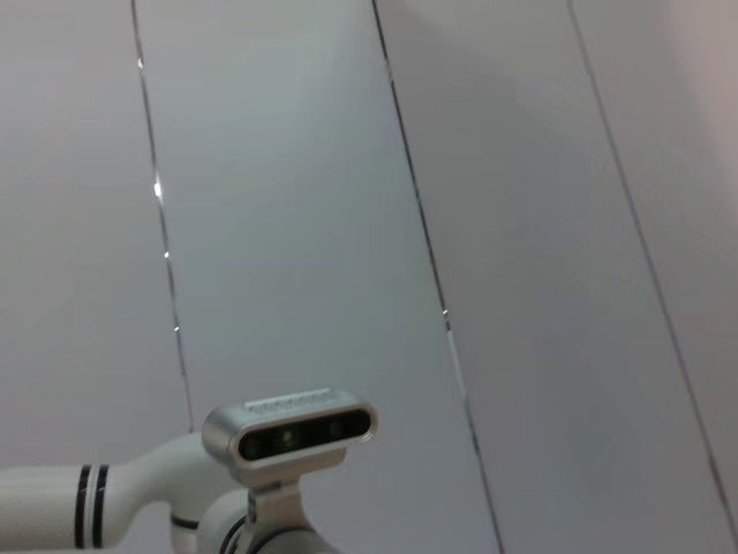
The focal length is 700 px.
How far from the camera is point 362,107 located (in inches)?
43.73

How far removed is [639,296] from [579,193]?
0.14 m

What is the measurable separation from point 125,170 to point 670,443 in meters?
0.75

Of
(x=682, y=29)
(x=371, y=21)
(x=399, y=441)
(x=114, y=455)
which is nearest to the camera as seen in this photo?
(x=682, y=29)

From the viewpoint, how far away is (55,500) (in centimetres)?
47.6

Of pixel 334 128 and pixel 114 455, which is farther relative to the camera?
pixel 334 128

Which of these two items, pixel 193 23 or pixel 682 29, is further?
pixel 193 23

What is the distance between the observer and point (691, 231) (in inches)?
26.84

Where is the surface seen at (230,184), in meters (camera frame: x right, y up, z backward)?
(-0.208, 0.134, -0.994)

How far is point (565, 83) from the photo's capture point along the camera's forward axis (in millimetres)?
821

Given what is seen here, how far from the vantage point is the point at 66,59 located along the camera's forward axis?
0.96 meters

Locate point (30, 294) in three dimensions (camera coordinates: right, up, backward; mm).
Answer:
(-423, -20, -861)

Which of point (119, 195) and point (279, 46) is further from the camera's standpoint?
point (279, 46)

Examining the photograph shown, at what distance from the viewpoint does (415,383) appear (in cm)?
101.8

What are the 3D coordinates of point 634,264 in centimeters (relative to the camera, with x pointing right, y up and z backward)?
(27.5, 1.5, -74.8)

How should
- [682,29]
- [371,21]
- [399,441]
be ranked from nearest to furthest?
1. [682,29]
2. [399,441]
3. [371,21]

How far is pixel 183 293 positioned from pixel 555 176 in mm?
500

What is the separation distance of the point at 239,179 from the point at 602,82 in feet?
1.66

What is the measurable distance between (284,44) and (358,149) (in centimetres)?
19.7

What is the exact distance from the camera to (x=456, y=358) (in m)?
1.05

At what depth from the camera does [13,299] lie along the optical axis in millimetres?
852

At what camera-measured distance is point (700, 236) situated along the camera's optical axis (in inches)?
26.50

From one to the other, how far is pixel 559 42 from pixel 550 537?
62.2 cm
